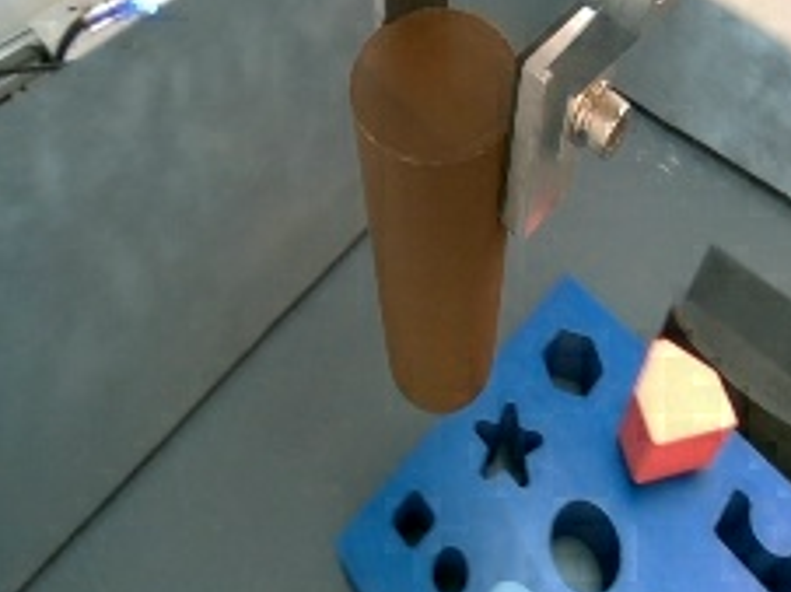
To grasp the red angular block @ (680,415), what opening width is needed? Use centimeters.
5.2
The red angular block @ (680,415) is how far from the camera? Use centimeters.
31.5
How far off is the blue board @ (719,579) from the red angular block @ (680,415)? Use centimeters.
7.8
